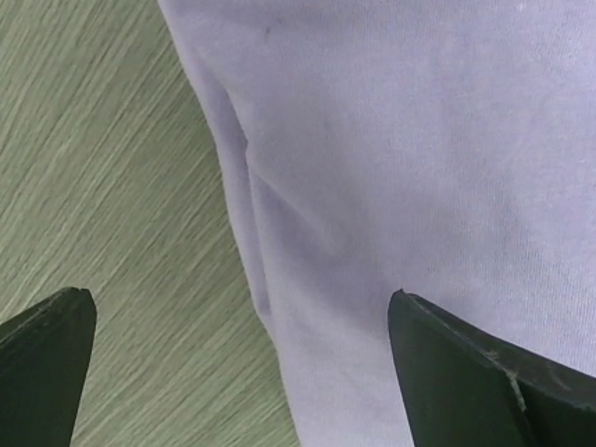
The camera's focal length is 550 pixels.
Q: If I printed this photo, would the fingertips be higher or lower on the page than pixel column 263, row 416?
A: The fingertips are higher in the photo.
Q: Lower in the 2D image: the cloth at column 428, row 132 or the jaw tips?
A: The jaw tips are lower in the 2D image.
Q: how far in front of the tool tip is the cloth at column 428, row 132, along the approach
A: Around 1.5 in forward.
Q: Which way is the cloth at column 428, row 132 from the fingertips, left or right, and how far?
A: Roughly 2.1 in right.
